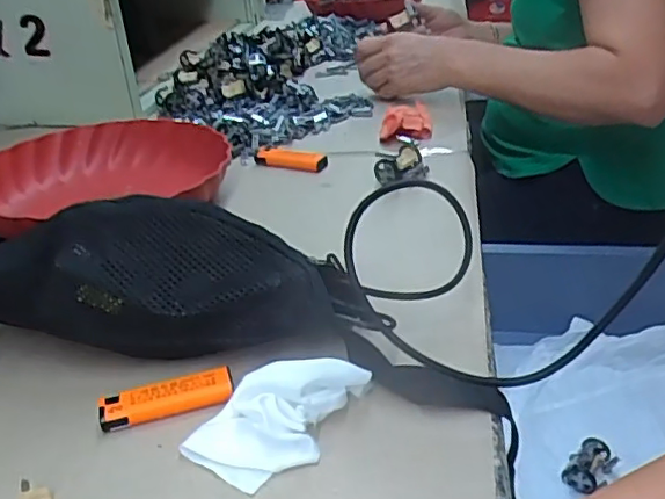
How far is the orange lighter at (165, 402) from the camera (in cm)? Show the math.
Opposite edges: (98, 416), (232, 382)
True size ≈ 8.6 cm
Apparent size = √((232 − 98)² + (416 − 382)²) = 138 px
Focal length ≈ 680 px
Distance from the camera = focal length × true size ÷ apparent size = 680 × 8.6 ÷ 138 = 42.4 cm
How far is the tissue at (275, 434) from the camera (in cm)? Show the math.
Opposite edges: (342, 359), (227, 483)
True size ≈ 9.6 cm
Apparent size = √((342 − 227)² + (483 − 359)²) = 169 px
Distance from the camera = focal length × true size ÷ apparent size = 680 × 9.6 ÷ 169 = 38.6 cm
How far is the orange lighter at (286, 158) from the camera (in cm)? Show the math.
Opposite edges: (255, 154), (327, 164)
True size ≈ 7.9 cm
Apparent size = √((327 − 255)² + (164 − 154)²) = 73 px
Distance from the camera = focal length × true size ÷ apparent size = 680 × 7.9 ÷ 73 = 73.6 cm
